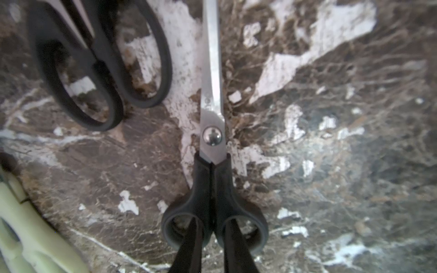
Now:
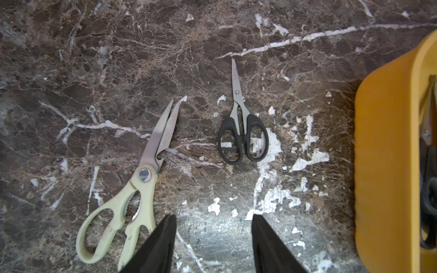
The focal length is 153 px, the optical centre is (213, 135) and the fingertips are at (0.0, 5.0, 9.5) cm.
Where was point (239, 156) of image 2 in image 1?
[122, 104]
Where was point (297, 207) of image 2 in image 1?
[282, 175]
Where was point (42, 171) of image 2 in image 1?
out of view
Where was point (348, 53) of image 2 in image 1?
out of view
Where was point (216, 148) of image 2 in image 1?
[64, 103]
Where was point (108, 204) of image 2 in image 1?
out of view
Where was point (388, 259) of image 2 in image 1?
out of view
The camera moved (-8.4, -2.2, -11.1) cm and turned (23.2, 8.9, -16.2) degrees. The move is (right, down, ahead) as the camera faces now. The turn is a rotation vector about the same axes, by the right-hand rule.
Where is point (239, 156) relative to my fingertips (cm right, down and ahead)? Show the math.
Match in image 1: (122, 104)
Lens distortion: small
Corrected for the turn = (122, 104) rotated by (-23.2, -8.9, 16.2) degrees = (95, 136)
Disparity in x = 95 - 239 = -144 px
Pixels from centre = 95 - 213 = -118 px
Depth = (focal length * move right - pixels from centre * move ahead) / disparity = (153 * (-8.4) - (-118) * (-11.1)) / (-144) = (-1285.2 - 1309.8) / (-144) = -2595 / (-144) = 18.0 cm
Right of the camera ~ 3.0 cm
Down from the camera ~ 2.3 cm
From the fingertips = (right, down, depth) - fingertips = (3.0, 2.3, 18.0) - (0.0, 5.0, 9.5) = (3.0, -2.7, 8.5) cm
Would closing now pinch that exact spot? no
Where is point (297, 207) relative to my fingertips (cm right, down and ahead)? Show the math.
Match in image 1: (282, 175)
Lens distortion: small
Corrected for the turn = (282, 175) rotated by (-23.2, -8.9, 16.2) degrees = (242, 268)
Disparity in y = 268 - 207 = 61 px
Pixels from centre = 268 - 135 = 133 px
Depth = (focal length * move down - pixels from centre * move ahead) / disparity = (153 * (-2.2) - 133 * (-11.1)) / 61 = (-336.6 - (-1476.3)) / 61 = 1139.7 / 61 = 18.7 cm
Right of the camera ~ 10.2 cm
Down from the camera ~ 8.2 cm
From the fingertips = (right, down, depth) - fingertips = (10.2, 8.2, 18.7) - (0.0, 5.0, 9.5) = (10.2, 3.2, 9.2) cm
Would closing now pinch that exact spot? no
